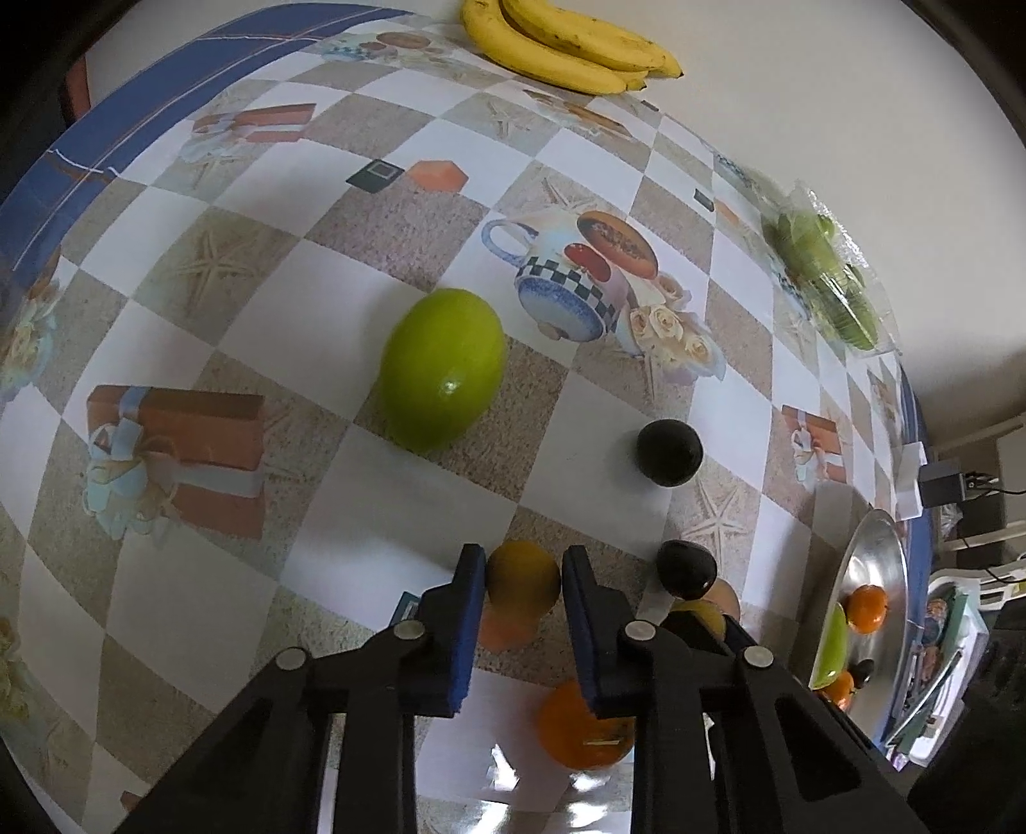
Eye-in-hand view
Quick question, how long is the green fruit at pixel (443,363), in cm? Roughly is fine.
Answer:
My estimate is 5 centimetres.
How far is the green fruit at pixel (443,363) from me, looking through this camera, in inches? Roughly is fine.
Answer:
The green fruit at pixel (443,363) sits about 4 inches away.
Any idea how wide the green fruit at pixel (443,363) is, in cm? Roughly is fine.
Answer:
That'd be about 4 centimetres.
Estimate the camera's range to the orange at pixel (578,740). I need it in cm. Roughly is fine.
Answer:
Depth: 10 centimetres.
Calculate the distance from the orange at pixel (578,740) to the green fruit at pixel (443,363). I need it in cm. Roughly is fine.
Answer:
Best guess: 13 centimetres.
